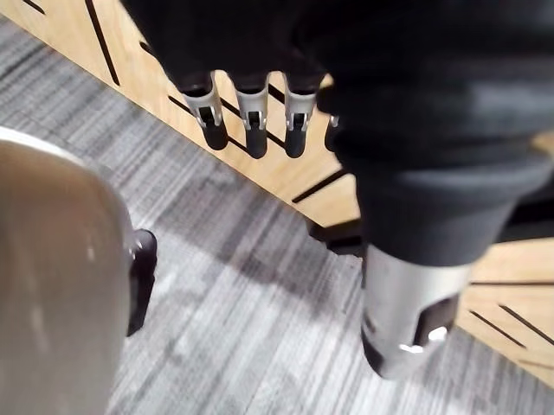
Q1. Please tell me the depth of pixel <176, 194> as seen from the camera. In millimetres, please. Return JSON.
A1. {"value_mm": 651}

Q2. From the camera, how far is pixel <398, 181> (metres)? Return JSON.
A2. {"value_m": 0.061}

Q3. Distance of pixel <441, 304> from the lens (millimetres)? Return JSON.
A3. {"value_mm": 76}

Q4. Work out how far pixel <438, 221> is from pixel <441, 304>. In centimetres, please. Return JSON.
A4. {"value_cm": 2.9}

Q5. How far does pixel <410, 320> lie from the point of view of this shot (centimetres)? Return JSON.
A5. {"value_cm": 8.1}

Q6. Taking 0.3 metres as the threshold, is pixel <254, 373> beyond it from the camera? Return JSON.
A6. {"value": true}

